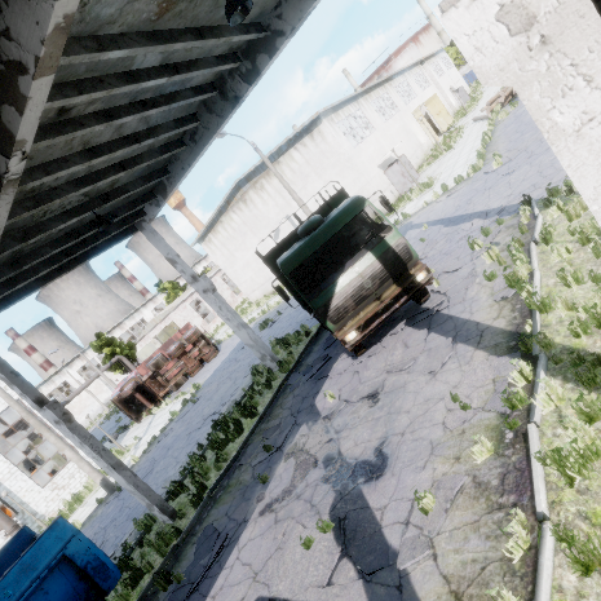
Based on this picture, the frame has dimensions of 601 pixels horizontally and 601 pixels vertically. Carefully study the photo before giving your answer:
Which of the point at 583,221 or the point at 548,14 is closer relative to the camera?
the point at 548,14

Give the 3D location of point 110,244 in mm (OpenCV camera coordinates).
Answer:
(-6844, -1960, 15122)

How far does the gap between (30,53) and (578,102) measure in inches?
222

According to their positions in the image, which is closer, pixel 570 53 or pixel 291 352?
pixel 570 53

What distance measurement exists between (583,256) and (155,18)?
9.10 m

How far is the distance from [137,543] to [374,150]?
28.6m

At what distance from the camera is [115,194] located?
12.2m

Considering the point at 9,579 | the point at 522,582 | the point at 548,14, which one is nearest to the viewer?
the point at 548,14

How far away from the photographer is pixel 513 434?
5876mm

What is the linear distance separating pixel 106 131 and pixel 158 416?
74.7ft

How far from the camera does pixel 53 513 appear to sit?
24.8m

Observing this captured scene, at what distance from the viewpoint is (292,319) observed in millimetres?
23041

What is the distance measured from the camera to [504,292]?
9264 mm

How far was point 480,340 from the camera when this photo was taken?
846cm

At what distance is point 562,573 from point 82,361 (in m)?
76.0

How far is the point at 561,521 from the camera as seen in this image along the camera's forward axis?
444 centimetres

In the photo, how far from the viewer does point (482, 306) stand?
9.52 metres

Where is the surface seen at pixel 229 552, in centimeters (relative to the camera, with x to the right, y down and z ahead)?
(-150, 535, 851)

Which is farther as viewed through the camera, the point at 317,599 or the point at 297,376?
the point at 297,376

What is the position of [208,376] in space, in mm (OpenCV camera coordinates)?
(-6025, 5090, 27082)

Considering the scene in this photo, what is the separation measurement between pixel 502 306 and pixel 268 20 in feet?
28.5

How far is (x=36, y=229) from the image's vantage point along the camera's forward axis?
10.3 m

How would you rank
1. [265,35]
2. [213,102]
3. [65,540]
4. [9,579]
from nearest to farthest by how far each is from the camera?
[9,579]
[65,540]
[265,35]
[213,102]
